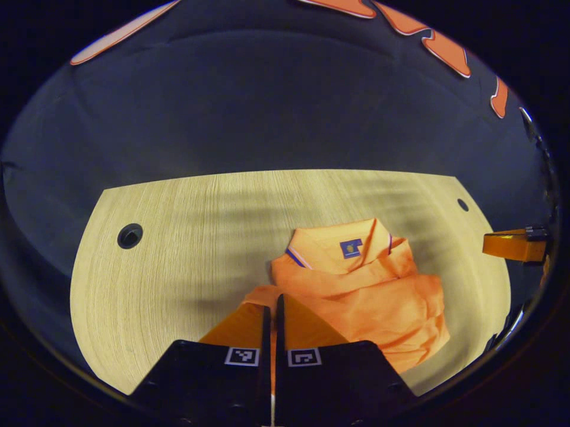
Question: Checking: how far is point x=223, y=124 from my camera right now? Tell me briefly.
Answer: 262 millimeters or so.

Question: Give me the difference in range between point x=419, y=165 and point x=362, y=338, the first being farther. Answer in a sentence.
Answer: Depth difference is 232 millimeters.

Question: Please compute the straight-line distance between point x=298, y=181 and point x=179, y=293. Answer in a sentence.
Answer: That's roughly 265 millimeters.

Question: Straight-line distance, point x=223, y=124 to point x=419, y=165? Tell me briefly.
Answer: Estimated: 465 millimeters.

Question: depth of point x=247, y=172
Answer in a sentence.
Answer: It's 330 millimeters away.

Question: Please compare point x=179, y=293 and point x=258, y=161 and say which is nearer to the camera. Tell me briefly.
Answer: point x=179, y=293

Question: Could you estimate how far point x=298, y=181 is from the camera? Tell me briefly.
Answer: 323 millimeters, roughly.

